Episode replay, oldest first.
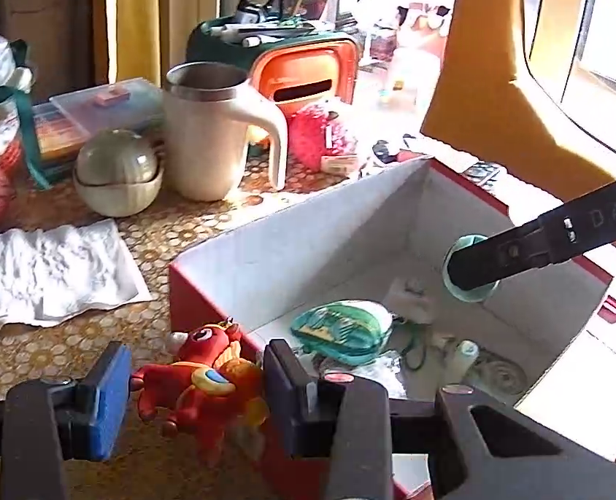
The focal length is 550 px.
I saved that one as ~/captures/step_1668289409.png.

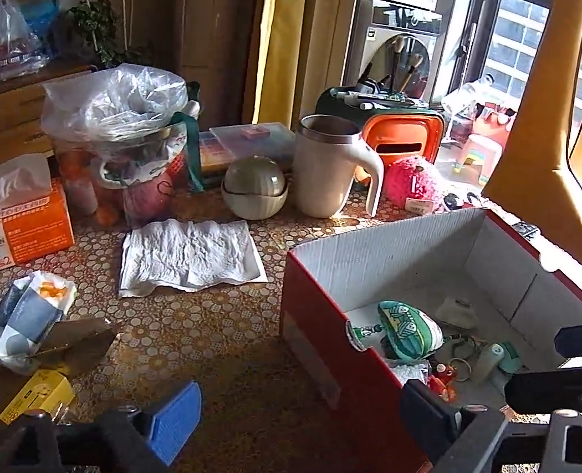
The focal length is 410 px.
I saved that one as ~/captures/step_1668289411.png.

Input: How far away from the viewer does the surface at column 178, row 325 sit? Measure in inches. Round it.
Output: 16 in
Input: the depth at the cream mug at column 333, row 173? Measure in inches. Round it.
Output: 22 in
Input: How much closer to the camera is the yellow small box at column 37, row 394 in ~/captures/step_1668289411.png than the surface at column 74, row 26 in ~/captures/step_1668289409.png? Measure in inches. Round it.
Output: 50 in
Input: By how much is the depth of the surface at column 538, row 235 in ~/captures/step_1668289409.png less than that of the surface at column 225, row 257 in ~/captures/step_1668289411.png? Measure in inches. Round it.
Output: 13 in
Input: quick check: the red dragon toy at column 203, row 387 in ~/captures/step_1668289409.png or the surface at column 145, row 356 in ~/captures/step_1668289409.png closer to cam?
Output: the red dragon toy at column 203, row 387 in ~/captures/step_1668289409.png
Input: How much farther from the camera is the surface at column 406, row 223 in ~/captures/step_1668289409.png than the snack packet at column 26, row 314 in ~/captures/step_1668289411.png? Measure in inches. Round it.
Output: 7 in
